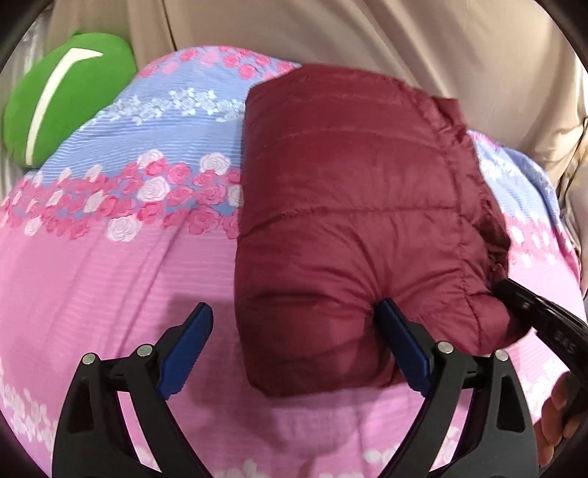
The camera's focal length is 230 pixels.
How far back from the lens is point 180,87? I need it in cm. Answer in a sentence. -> Point 180,87 appears at a camera distance of 27.9 cm.
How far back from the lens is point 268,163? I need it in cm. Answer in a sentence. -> Point 268,163 appears at a camera distance of 12.9 cm.
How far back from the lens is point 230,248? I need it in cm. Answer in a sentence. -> Point 230,248 appears at a camera distance of 17.9 cm.
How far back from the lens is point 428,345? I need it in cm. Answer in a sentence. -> Point 428,345 appears at a camera distance of 6.7 cm.
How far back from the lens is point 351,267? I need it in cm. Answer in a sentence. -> Point 351,267 appears at a camera distance of 9.7 cm.
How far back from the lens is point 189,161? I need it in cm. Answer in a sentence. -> Point 189,161 appears at a camera distance of 23.7 cm.
